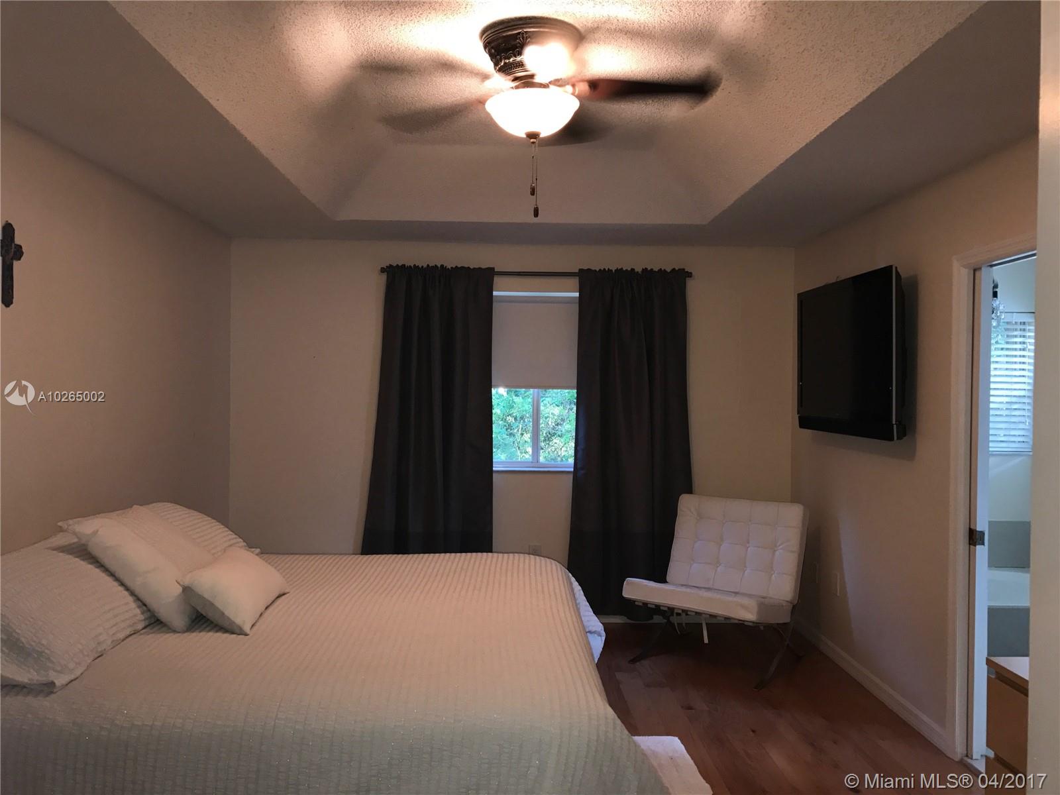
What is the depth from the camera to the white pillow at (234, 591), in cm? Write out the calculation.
Edges: (186, 574), (250, 632)
Actual size parallel to the image plane ≈ 31.5 cm
Size in the image = √((250 - 186)² + (632 - 574)²) = 86 px
Focal length ≈ 860 px
Distance = focal length · actual size / size in the image = 860 · 31.5 / 86 = 315.0 cm
